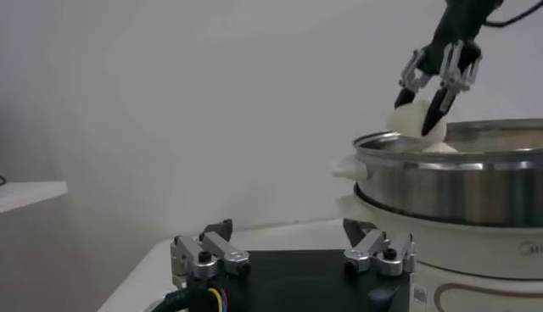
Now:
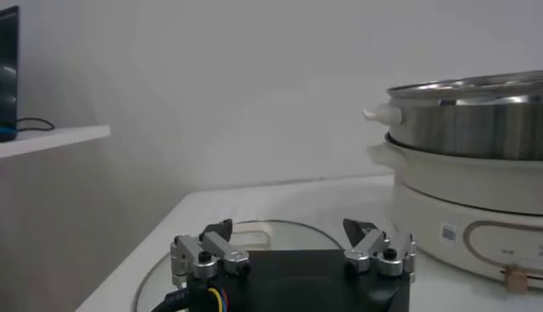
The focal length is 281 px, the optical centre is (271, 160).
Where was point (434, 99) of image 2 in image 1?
[398, 161]
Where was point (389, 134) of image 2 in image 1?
[357, 186]
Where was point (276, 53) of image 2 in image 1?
[246, 97]
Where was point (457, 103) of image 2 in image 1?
[419, 166]
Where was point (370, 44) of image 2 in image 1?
[338, 88]
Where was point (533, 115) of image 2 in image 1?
[489, 183]
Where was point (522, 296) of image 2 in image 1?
out of view
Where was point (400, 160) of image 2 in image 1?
[369, 216]
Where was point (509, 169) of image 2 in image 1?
[472, 234]
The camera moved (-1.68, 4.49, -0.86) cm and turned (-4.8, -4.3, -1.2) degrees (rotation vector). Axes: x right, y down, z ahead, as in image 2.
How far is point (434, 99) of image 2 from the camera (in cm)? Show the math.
In image 1: (398, 161)
Lens distortion: small
Corrected for the turn = (398, 161) rotated by (4.8, 4.3, 1.2) degrees = (425, 140)
Shift in y = 140 - 99 = 41 px
Pixels from centre = 140 - 160 = -20 px
Depth = (focal length * move down - pixels from centre * move ahead) / shift = (281 * 4.49 - (-20) * (-0.86)) / 41 = (1261.69 - 17.2) / 41 = 1244.49 / 41 = 30.4 cm
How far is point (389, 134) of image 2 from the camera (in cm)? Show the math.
In image 1: (357, 186)
Lens distortion: small
Corrected for the turn = (357, 186) rotated by (4.8, 4.3, 1.2) degrees = (380, 165)
Shift in y = 165 - 134 = 31 px
Pixels from centre = 165 - 160 = 5 px
Depth = (focal length * move down - pixels from centre * move ahead) / shift = (281 * 4.49 - 5 * (-0.86)) / 31 = (1261.69 - (-4.3)) / 31 = 1265.99 / 31 = 40.8 cm
